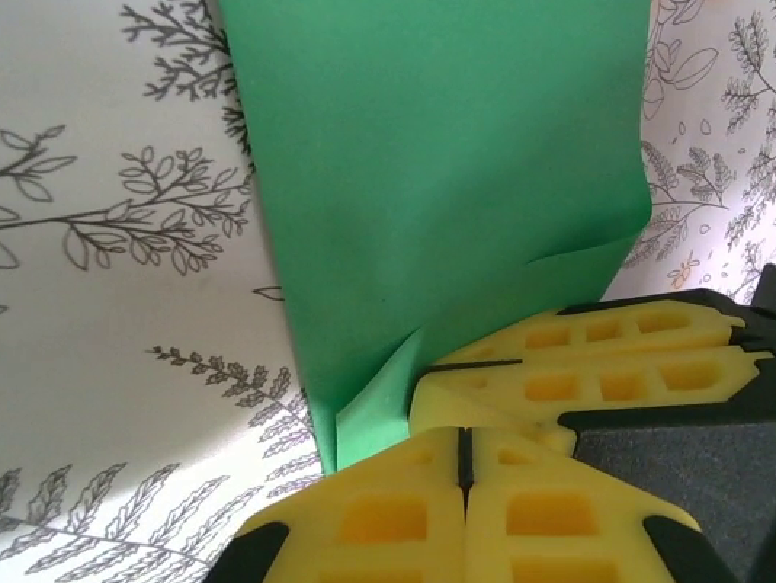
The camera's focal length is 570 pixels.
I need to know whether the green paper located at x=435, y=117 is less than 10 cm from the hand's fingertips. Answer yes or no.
Yes

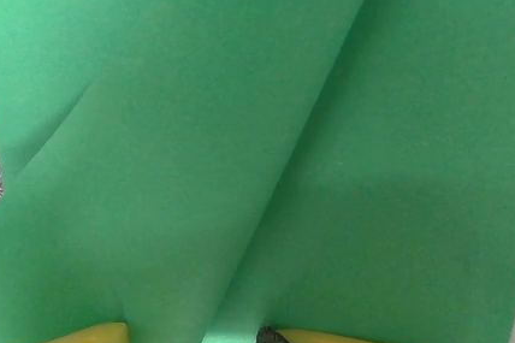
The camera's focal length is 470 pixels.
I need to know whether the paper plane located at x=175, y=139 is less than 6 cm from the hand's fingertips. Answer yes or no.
Yes

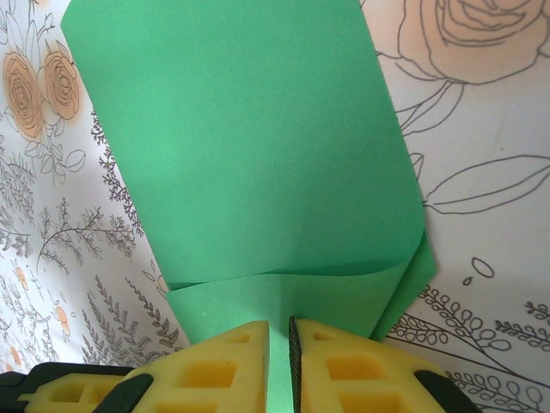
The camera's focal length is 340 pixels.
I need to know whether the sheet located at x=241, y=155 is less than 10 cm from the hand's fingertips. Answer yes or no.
Yes

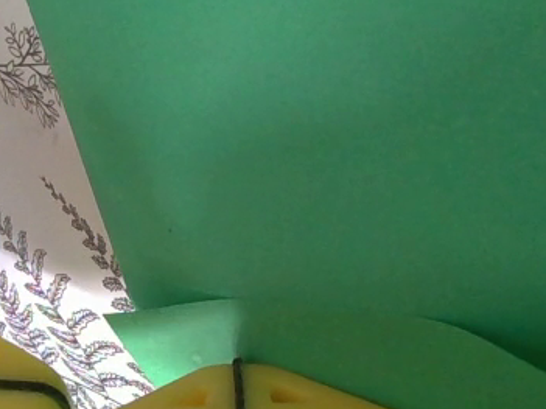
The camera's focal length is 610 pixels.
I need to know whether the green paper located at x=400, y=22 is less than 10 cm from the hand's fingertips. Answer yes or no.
Yes

